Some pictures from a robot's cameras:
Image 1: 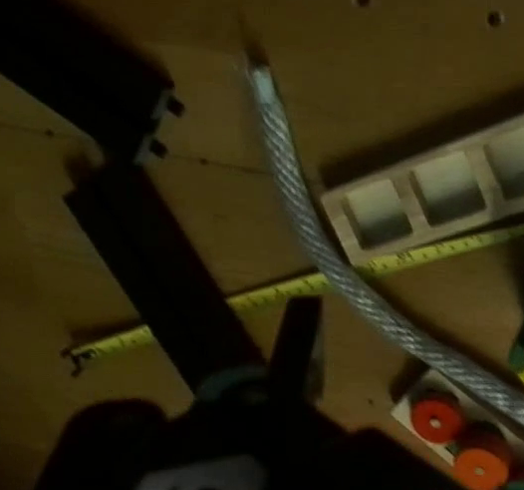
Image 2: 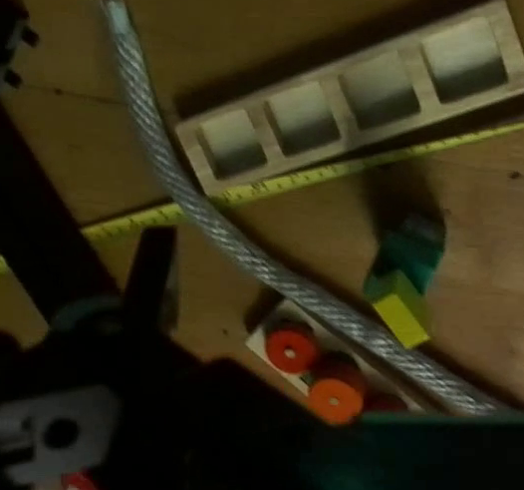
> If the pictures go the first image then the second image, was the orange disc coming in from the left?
No.
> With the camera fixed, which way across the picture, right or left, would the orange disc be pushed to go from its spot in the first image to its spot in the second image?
Left.
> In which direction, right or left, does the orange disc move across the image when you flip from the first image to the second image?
Left.
